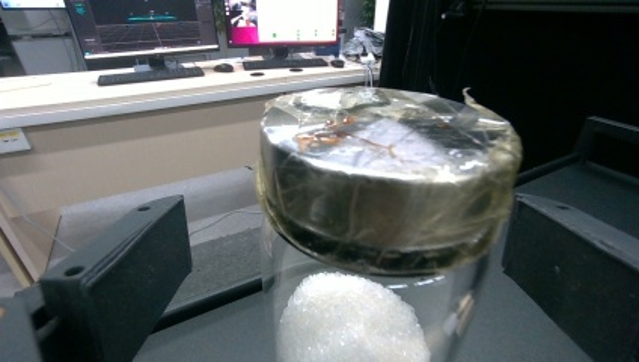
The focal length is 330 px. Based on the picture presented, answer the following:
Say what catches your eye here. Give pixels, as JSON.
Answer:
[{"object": "jar", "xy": [385, 181]}]

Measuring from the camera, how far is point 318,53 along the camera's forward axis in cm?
190.8

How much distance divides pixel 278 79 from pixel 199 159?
51.7cm

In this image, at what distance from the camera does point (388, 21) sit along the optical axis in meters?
1.153

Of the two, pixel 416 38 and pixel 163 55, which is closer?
pixel 416 38

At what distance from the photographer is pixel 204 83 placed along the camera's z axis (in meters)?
1.472

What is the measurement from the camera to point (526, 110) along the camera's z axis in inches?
42.51

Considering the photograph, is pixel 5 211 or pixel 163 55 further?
pixel 163 55

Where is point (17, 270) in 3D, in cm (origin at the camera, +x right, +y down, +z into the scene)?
(-122.0, 36.0, 131.2)

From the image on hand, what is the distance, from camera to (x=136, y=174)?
55.37 inches

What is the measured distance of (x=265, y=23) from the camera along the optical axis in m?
1.718

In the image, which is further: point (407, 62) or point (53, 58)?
point (53, 58)

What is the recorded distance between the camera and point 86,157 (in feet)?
4.214

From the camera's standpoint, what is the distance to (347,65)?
5.784ft

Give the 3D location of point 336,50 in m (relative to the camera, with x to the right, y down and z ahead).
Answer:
(0.100, -0.765, 1.908)

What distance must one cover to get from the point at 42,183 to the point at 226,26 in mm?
1086

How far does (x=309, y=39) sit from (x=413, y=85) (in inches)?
32.71

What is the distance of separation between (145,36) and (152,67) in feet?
0.482
